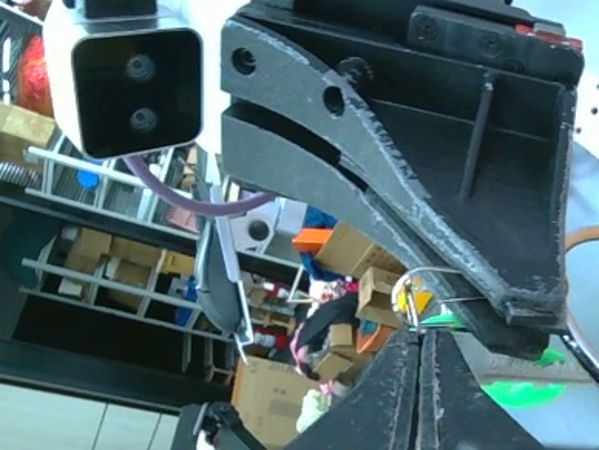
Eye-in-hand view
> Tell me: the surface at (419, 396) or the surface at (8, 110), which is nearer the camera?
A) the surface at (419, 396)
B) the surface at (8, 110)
A) the surface at (419, 396)
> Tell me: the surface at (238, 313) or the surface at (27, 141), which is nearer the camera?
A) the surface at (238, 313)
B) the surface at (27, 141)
A) the surface at (238, 313)
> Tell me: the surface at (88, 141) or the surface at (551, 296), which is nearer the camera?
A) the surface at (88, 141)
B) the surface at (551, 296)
B) the surface at (551, 296)
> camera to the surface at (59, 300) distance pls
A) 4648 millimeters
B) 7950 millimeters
A) 4648 millimeters
